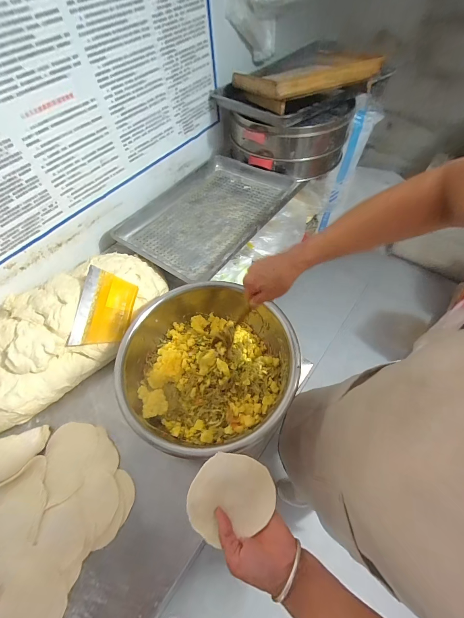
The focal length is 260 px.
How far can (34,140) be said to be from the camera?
0.645 metres

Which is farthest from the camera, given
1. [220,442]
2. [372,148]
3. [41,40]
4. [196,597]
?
[372,148]

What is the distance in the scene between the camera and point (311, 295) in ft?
6.151

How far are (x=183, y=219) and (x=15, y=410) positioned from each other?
741 millimetres

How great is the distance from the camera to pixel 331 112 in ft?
3.300

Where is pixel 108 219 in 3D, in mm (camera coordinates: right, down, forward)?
(-436, -316, 919)

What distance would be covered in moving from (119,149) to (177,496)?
980 millimetres

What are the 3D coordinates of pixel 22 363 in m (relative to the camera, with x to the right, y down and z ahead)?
(-0.474, 0.124, 0.588)

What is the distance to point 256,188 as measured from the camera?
1.036 m

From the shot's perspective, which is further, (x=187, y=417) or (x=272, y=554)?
(x=187, y=417)

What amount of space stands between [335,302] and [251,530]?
1736 millimetres

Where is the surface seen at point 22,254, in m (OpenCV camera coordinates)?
(-0.602, -0.158, 0.745)

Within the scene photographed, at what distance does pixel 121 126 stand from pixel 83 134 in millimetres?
118

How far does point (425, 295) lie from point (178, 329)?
73.32 inches

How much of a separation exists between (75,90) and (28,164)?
8.66 inches

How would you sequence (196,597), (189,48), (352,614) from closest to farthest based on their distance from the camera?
1. (352,614)
2. (189,48)
3. (196,597)

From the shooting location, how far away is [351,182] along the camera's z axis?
4.766 feet

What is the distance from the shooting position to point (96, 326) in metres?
0.635

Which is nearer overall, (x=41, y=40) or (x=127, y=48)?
(x=41, y=40)

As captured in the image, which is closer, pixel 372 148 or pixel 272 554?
pixel 272 554

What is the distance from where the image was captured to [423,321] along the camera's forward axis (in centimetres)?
167.5

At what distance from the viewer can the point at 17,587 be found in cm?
45.0

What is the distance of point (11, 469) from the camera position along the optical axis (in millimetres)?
558
